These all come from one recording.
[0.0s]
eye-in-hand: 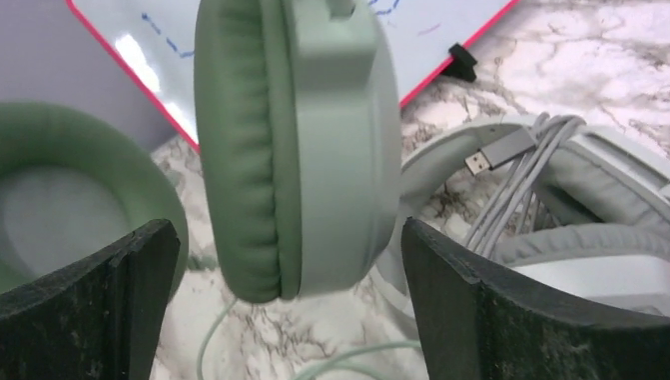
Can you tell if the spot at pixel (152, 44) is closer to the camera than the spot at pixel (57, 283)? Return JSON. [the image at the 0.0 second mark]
{"value": false}

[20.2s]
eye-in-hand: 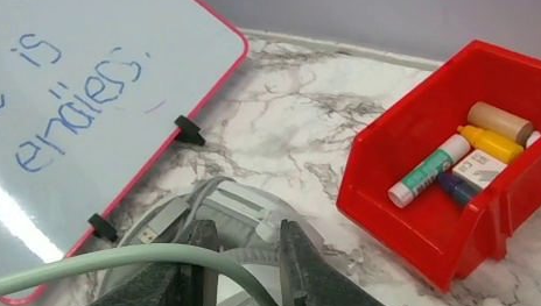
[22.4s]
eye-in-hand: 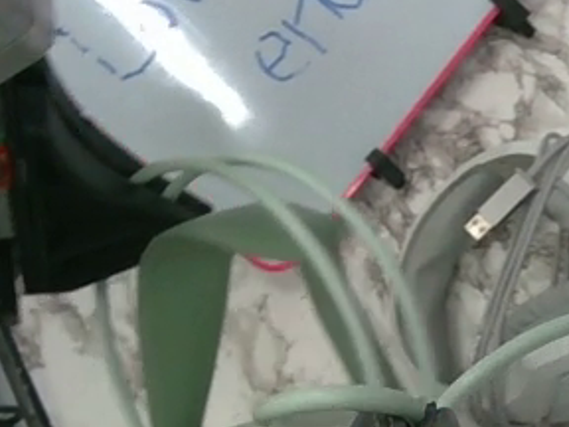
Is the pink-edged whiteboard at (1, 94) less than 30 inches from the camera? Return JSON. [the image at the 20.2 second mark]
{"value": true}

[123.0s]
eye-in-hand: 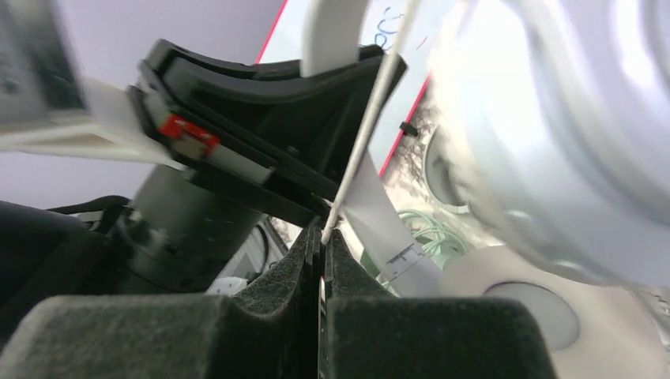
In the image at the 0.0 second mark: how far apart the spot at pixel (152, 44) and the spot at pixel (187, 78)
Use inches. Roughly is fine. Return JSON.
{"value_in": 2}

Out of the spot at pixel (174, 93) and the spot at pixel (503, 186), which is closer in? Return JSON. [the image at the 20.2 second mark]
{"value": "spot at pixel (503, 186)"}

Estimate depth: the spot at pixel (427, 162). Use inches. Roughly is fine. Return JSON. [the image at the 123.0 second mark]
{"value_in": 21}

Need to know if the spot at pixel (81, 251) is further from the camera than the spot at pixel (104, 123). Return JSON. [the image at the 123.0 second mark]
{"value": true}

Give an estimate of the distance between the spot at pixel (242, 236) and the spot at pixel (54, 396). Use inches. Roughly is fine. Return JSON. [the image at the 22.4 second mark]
{"value_in": 19}

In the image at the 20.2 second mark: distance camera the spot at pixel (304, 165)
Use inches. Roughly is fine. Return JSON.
{"value_in": 21}

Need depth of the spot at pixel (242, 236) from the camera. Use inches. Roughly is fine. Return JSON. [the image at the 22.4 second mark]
{"value_in": 14}

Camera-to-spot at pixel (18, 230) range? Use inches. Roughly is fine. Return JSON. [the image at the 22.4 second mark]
{"value_in": 13}

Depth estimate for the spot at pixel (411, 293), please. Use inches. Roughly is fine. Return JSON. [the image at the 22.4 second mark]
{"value_in": 22}

